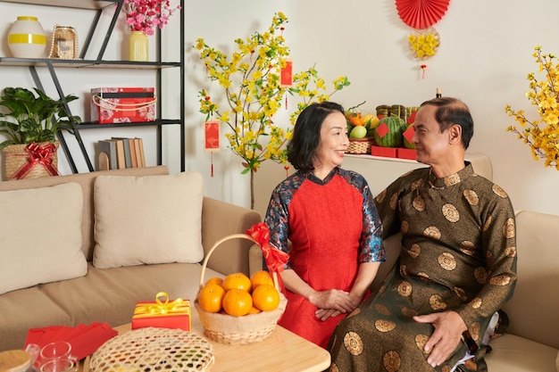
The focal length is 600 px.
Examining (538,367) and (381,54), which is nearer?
(538,367)

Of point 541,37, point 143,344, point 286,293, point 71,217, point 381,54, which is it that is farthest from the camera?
point 381,54

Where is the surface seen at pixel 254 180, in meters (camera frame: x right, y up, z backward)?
(-0.19, 0.04, -4.64)

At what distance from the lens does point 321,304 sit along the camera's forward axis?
2.19 m

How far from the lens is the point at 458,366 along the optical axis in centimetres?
190

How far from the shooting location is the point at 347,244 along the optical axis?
2297mm

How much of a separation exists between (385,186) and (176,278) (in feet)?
4.33

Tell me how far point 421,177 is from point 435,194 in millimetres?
130

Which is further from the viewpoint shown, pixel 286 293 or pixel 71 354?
pixel 286 293

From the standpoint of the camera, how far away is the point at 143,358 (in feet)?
4.53

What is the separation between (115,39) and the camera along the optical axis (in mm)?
3631

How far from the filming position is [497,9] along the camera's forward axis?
330cm

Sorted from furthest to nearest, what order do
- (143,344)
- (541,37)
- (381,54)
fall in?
1. (381,54)
2. (541,37)
3. (143,344)

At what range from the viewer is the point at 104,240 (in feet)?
9.11

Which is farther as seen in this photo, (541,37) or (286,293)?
(541,37)

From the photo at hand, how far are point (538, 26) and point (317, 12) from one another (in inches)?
65.3

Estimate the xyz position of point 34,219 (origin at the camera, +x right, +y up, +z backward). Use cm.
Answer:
(-103, -14, -254)

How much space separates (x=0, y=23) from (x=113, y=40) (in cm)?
65

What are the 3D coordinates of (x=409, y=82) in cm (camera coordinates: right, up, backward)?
(81, 64, -376)

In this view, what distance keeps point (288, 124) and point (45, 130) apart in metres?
2.01

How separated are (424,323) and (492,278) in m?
0.28

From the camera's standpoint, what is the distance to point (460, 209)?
2.13 meters

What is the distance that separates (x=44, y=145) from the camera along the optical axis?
302 cm
